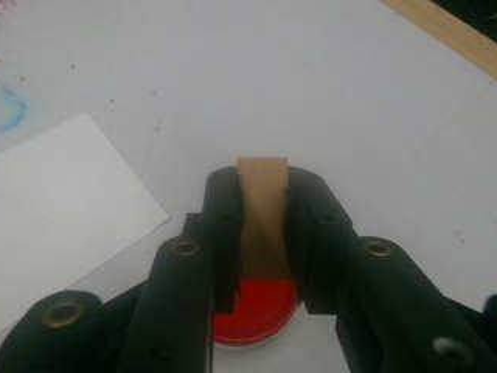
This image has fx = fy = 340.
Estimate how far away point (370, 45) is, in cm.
33.1
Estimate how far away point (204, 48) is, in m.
0.300
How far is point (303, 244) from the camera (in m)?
0.084
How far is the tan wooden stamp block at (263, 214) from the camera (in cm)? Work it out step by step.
True size ≈ 3.6 cm
Edges: (263, 157), (264, 278)
Size in the image = √((264 - 263)² + (278 - 157)²) = 121 px
Distance from the camera = focal length × true size / size in the image = 340 × 3.6 / 121 = 10.1 cm
